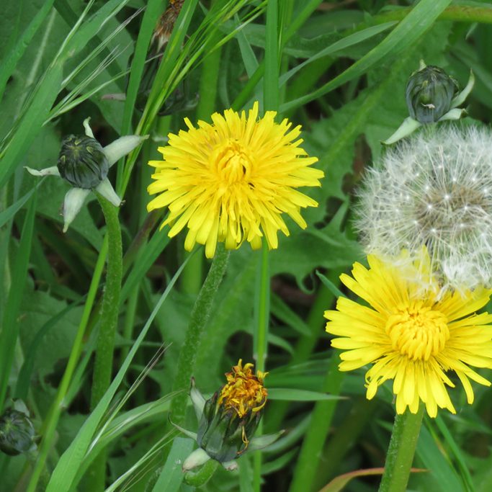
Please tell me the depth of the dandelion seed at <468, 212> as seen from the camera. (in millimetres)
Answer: It's about 309 mm away.
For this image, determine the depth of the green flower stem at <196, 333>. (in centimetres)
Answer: It's 31.1 cm away.
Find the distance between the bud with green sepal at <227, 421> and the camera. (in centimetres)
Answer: I'd say 28.8 cm.
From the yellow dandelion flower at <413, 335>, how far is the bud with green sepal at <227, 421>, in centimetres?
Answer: Looks like 4.4 cm.
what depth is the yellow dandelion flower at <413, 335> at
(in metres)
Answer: Depth: 0.288 m.
